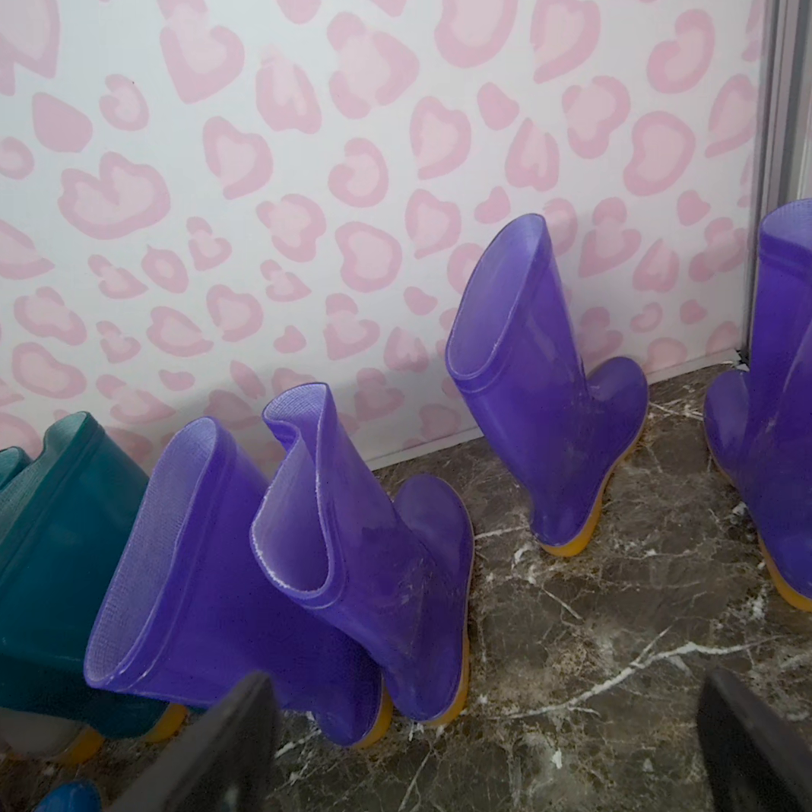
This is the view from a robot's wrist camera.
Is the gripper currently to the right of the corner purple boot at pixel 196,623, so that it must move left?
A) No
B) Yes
B
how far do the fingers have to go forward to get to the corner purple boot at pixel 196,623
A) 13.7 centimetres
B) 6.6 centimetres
A
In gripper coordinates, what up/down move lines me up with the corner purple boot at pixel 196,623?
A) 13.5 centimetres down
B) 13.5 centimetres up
A
